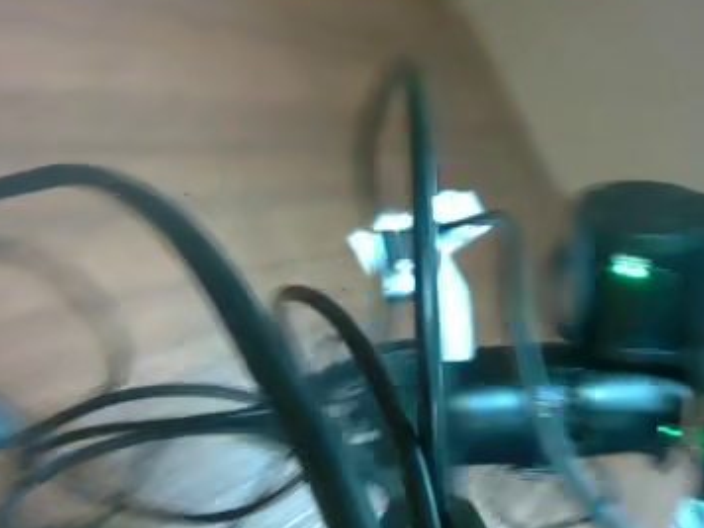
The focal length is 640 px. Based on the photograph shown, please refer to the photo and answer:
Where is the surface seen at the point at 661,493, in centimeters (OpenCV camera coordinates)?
(38.8, 28.8, 74.7)

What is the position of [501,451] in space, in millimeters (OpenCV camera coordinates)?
(66, 83, 274)

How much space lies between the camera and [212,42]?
567 mm

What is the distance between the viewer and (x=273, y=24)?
0.633 metres

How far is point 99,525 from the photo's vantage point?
345 millimetres

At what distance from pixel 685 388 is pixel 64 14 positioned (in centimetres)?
46.3

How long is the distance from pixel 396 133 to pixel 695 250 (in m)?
0.493

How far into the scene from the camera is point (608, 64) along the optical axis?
2.769 ft

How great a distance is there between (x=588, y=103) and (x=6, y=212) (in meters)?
0.736

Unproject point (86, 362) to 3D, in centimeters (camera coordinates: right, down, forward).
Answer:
(-14.7, 5.6, 37.9)

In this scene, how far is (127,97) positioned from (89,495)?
273mm

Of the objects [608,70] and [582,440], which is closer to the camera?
[582,440]

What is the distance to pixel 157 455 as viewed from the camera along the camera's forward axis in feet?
1.245

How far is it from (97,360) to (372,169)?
33.8 cm

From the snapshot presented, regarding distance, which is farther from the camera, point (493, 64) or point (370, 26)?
point (493, 64)

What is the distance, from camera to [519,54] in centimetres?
91.9

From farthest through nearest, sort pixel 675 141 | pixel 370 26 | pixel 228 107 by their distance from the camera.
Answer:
pixel 675 141, pixel 370 26, pixel 228 107

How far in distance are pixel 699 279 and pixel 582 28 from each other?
0.729 metres

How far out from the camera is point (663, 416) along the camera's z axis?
25.9cm

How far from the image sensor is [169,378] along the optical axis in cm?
40.6

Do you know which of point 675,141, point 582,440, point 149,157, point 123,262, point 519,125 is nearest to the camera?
point 582,440

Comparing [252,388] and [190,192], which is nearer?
[252,388]

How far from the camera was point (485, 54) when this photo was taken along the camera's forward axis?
37.19 inches
